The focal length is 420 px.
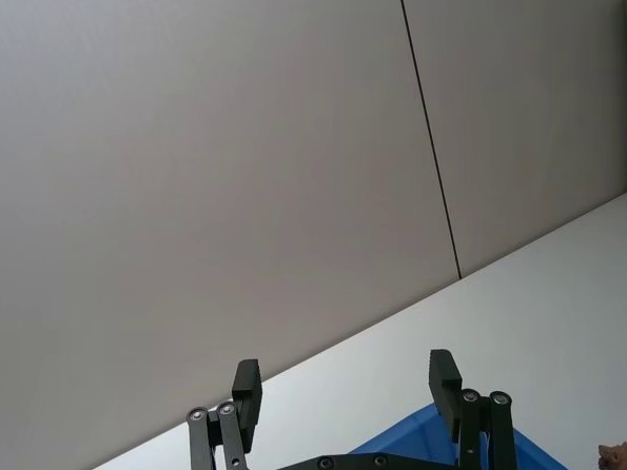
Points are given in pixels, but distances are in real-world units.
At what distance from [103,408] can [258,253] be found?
0.270m

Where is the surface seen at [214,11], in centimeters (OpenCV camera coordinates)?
(-11.5, -26.1, 48.0)

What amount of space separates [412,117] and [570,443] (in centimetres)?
43.6

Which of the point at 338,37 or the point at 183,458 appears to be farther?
the point at 338,37

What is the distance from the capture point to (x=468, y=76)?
0.620 m

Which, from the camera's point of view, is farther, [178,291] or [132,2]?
[178,291]

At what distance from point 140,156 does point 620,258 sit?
2.200ft

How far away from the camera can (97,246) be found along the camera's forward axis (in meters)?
0.482

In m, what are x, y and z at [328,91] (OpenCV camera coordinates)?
(0.020, -0.190, 0.546)

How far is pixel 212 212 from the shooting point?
0.523m

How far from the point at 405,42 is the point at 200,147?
31.8 centimetres

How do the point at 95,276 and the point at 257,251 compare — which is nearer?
the point at 95,276

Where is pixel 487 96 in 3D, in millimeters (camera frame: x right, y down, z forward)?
(273, -217, 639)

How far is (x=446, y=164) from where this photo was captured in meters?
0.638

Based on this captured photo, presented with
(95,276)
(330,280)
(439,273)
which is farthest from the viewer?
(439,273)

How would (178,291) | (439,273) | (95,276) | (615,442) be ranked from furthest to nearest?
(439,273) → (178,291) → (95,276) → (615,442)

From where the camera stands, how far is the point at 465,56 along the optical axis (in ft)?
2.004

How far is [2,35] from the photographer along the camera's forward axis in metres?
0.415

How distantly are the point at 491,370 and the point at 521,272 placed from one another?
233mm

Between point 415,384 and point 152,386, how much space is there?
0.332 metres

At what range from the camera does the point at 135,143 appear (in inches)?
18.76

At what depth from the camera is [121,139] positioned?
470 mm

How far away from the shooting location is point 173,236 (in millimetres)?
511
